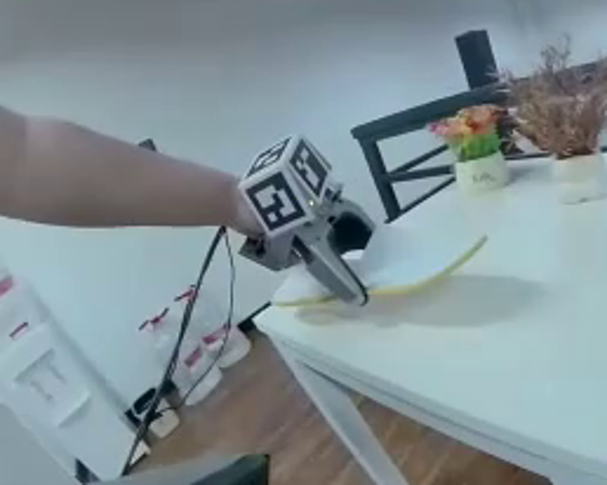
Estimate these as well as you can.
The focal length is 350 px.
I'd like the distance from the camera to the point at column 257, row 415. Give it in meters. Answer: 1.838 m
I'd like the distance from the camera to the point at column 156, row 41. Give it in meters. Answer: 2.642 m
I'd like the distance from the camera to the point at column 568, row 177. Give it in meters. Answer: 0.497 m
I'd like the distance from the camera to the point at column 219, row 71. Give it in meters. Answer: 2.860 m
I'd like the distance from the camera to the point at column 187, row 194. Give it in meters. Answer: 0.421 m
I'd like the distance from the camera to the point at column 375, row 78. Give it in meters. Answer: 3.504 m
